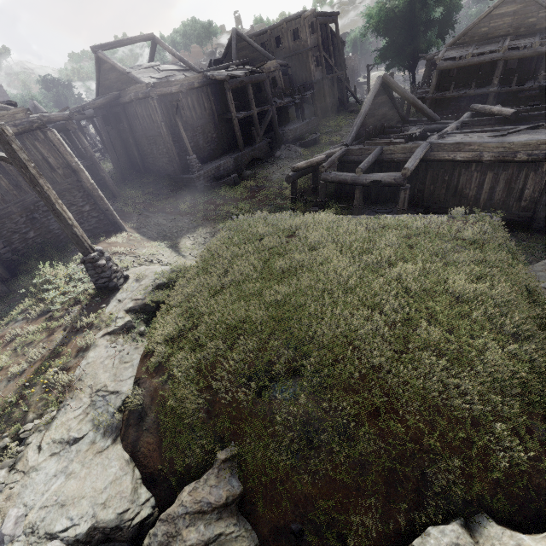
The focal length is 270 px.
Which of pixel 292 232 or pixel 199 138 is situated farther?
pixel 199 138

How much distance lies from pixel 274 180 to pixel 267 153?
16.0ft

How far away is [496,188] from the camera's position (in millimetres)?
12062

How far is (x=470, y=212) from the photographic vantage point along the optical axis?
13078mm

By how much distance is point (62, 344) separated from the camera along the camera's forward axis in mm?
6832

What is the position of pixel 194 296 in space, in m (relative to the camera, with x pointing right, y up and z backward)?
(-1.94, -0.58, -6.77)

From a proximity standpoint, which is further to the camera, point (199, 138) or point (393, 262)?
point (199, 138)

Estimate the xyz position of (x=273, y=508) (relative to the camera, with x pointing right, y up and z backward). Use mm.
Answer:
(6, -3451, -3994)

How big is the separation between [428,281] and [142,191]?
2063 centimetres

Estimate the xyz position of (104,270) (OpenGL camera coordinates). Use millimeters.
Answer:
(-5198, 66, -8422)

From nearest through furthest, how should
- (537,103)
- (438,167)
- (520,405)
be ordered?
1. (520,405)
2. (438,167)
3. (537,103)

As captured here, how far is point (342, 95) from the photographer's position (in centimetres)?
3784

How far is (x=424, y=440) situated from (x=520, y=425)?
55.2 inches

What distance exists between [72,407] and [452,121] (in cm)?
2258

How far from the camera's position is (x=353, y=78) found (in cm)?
6612

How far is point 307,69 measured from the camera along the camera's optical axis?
96.6ft

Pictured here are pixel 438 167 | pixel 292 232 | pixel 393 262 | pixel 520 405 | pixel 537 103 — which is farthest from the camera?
pixel 537 103

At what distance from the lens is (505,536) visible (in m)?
3.20

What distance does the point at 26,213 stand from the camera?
11570 mm

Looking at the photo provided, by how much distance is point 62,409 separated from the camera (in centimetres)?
547

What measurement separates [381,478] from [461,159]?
44.7ft

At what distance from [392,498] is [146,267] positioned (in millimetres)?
9265

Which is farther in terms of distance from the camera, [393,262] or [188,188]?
[188,188]
